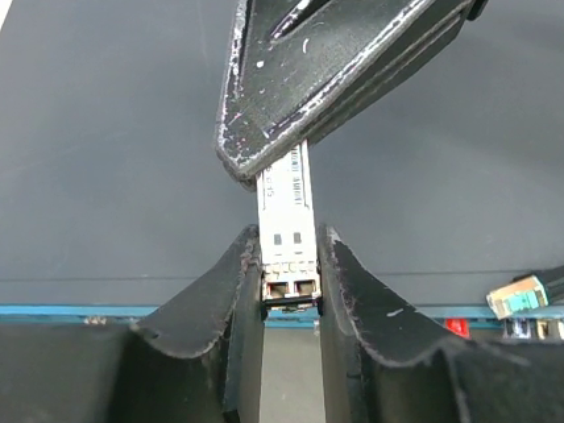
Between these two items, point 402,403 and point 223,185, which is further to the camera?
point 223,185

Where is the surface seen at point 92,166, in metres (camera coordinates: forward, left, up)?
(0.348, 0.128, 0.031)

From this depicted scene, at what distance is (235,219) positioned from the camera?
0.301 meters

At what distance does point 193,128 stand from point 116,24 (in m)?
0.136

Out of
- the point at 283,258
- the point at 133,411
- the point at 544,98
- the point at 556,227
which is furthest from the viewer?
the point at 544,98

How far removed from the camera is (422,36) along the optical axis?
137mm

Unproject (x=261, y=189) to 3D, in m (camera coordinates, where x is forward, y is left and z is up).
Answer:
(0.130, 0.005, 0.006)

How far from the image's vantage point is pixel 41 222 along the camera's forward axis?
34.0 cm

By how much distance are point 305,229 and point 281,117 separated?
2.9cm

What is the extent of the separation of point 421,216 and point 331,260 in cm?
16.7

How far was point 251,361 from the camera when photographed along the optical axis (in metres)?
0.088

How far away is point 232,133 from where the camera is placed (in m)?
0.130

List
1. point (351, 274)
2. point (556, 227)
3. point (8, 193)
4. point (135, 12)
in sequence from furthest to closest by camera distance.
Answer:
1. point (135, 12)
2. point (8, 193)
3. point (556, 227)
4. point (351, 274)

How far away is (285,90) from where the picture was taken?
0.429 feet

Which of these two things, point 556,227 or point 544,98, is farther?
point 544,98

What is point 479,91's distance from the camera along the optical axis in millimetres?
289

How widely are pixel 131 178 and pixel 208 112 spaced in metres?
0.066

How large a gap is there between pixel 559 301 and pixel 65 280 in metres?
0.271

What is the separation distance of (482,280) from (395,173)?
2.85 inches

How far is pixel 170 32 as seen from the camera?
381 mm

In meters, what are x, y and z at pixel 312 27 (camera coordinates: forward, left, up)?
(0.133, -0.008, 0.049)

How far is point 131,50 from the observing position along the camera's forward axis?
38.4 cm
